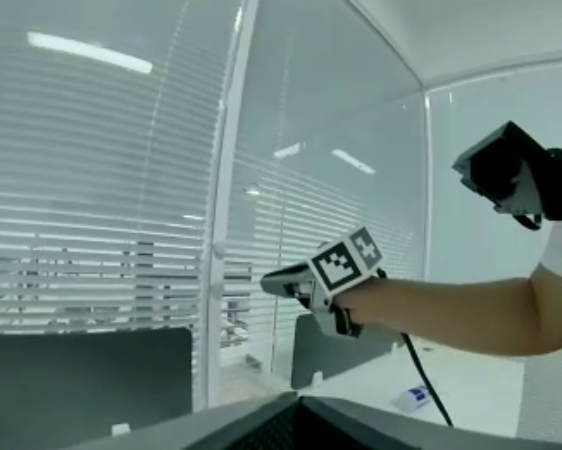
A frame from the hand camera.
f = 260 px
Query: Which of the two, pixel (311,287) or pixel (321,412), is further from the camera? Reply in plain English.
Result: The farther one is pixel (311,287).
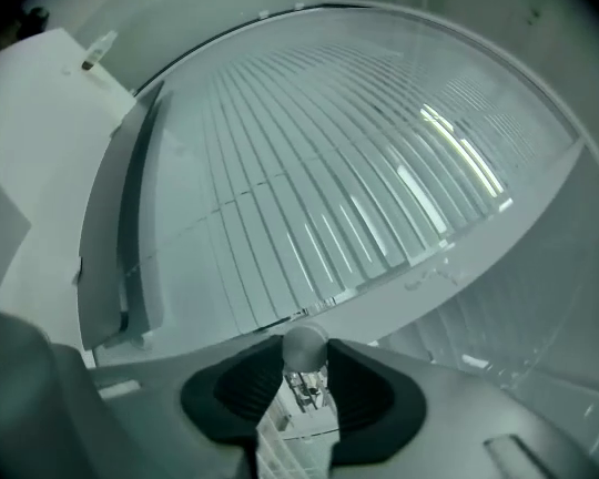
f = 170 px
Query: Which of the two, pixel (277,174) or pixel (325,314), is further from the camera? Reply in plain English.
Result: The farther one is pixel (277,174).
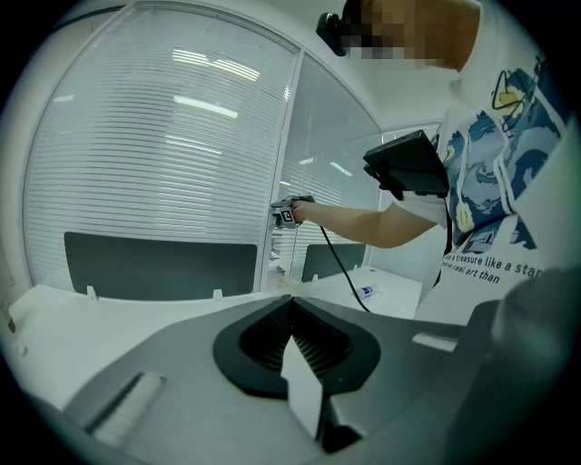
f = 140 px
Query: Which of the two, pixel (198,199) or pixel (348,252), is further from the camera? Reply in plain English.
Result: The farther one is pixel (348,252).
